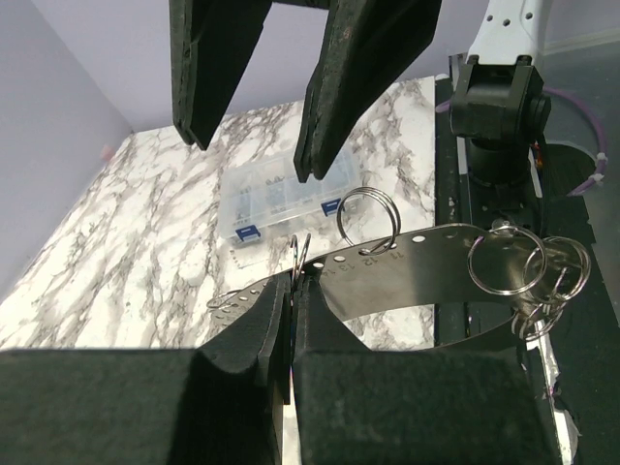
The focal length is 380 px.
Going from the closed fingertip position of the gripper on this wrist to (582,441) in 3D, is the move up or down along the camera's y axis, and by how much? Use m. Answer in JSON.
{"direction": "down", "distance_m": 0.136}

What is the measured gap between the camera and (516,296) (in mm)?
131

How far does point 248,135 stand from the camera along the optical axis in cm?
73.0

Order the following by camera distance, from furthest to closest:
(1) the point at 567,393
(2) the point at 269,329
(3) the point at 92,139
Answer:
(3) the point at 92,139 → (1) the point at 567,393 → (2) the point at 269,329

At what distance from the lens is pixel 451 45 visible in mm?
650

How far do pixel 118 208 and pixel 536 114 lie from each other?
0.682 m

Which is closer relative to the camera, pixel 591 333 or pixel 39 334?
pixel 591 333

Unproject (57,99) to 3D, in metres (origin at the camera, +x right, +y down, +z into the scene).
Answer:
(-0.518, -0.280, 0.761)

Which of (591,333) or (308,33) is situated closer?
(591,333)

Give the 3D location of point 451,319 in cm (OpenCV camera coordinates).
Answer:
(13.9, 8.2, 38.0)

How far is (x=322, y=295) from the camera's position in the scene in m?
0.119

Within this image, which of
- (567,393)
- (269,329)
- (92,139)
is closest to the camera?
(269,329)

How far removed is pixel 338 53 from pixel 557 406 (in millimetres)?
333

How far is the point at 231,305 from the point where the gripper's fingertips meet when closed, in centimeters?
4.5

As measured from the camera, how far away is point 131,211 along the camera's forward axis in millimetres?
689

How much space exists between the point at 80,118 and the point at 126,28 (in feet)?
0.713

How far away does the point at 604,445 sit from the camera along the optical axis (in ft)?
0.916

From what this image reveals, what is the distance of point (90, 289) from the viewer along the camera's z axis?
0.586 m

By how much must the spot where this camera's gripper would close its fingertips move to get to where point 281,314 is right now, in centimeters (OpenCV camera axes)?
(-0.2, 0.2, -4.7)

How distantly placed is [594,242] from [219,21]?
0.411 m

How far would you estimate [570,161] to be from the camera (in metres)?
0.454

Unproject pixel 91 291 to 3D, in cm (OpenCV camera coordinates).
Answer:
(-34.3, 8.3, 58.2)

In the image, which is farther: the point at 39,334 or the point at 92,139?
the point at 92,139

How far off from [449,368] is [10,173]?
0.859m

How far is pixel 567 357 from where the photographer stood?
1.058ft

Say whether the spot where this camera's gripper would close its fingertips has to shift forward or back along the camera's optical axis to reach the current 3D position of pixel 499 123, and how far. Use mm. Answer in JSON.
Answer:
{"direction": "forward", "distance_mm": 212}

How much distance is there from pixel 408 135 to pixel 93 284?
1.779ft
